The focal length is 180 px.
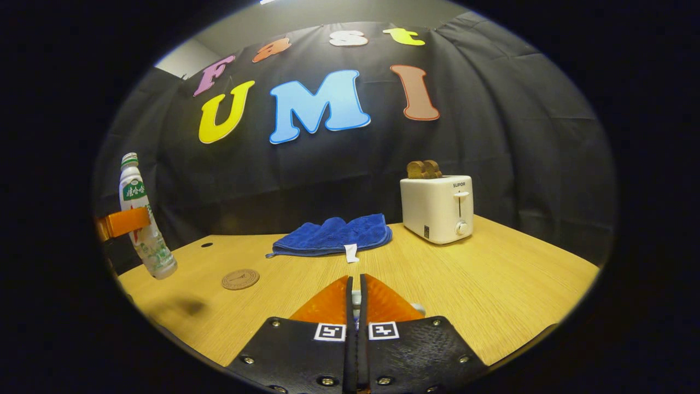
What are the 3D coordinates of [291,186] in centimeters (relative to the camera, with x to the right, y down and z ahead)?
(-15.1, -4.3, 42.8)

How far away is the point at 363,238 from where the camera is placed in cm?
31.6

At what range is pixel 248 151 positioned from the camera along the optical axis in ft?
1.36

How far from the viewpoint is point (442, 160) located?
0.43 m

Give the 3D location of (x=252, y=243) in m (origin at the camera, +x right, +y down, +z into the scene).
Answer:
(-0.254, 0.125, 0.393)

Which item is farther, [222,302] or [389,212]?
[389,212]

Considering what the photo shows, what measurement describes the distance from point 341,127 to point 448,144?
31.2 cm

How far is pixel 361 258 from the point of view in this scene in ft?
0.88

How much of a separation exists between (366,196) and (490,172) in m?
0.38

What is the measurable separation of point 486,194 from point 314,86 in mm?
612

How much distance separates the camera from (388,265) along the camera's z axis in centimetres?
23.0

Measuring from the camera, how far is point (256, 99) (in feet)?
1.29

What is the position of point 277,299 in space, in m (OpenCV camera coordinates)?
(-0.087, 0.133, 0.165)

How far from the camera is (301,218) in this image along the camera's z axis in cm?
44.8

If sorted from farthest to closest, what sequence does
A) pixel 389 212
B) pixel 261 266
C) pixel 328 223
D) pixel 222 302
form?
pixel 389 212
pixel 328 223
pixel 261 266
pixel 222 302

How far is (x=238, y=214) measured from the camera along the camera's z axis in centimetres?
45.8

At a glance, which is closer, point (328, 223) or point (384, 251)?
point (384, 251)

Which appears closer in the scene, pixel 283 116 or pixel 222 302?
pixel 222 302

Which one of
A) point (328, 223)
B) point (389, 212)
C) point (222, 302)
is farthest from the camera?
point (389, 212)

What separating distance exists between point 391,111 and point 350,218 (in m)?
0.35

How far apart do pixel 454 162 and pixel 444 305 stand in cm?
44.8

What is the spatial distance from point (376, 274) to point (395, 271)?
2.6cm

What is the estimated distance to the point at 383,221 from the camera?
1.222ft
